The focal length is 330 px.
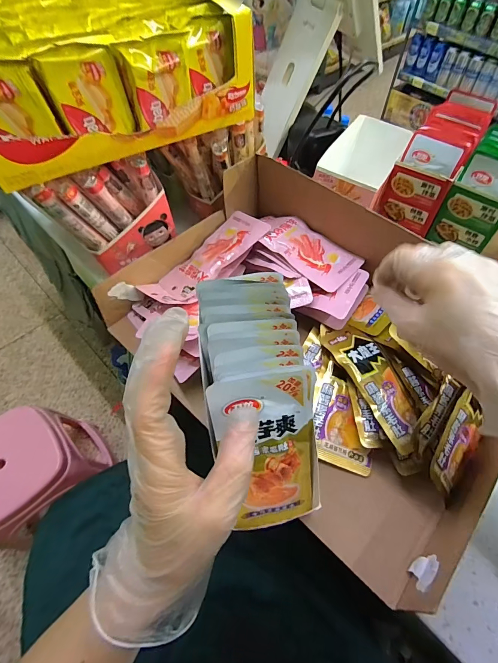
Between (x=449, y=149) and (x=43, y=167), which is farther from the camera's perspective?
(x=449, y=149)

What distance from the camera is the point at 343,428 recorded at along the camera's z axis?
335 mm

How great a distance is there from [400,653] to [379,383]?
443 millimetres

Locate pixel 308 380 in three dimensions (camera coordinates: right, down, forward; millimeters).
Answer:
(46, 36, 243)

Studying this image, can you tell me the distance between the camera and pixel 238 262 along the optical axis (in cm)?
40.8

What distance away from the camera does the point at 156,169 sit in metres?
0.51

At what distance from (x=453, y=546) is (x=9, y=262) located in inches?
72.08

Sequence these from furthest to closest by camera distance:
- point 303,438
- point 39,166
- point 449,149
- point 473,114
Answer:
point 473,114 → point 449,149 → point 39,166 → point 303,438

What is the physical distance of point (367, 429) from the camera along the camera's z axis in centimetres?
32.2

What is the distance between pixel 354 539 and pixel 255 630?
0.15 meters

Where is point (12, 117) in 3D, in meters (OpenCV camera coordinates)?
(-0.187, -0.173, 0.286)

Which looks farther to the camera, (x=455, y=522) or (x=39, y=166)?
(x=39, y=166)

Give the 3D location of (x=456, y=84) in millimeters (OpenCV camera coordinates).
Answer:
(1028, -1221, 1522)

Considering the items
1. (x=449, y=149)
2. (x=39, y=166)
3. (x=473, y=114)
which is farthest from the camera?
(x=473, y=114)

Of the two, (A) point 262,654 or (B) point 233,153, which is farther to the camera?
(B) point 233,153

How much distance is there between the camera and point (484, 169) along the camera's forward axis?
0.36m

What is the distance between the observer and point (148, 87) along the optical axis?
304 millimetres

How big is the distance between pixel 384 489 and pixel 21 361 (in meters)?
1.36

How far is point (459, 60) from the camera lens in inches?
57.80

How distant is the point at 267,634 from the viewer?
1.130 ft

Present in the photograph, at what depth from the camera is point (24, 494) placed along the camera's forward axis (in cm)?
81.9

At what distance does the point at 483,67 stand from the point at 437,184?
1718 millimetres

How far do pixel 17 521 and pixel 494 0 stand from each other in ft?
8.03
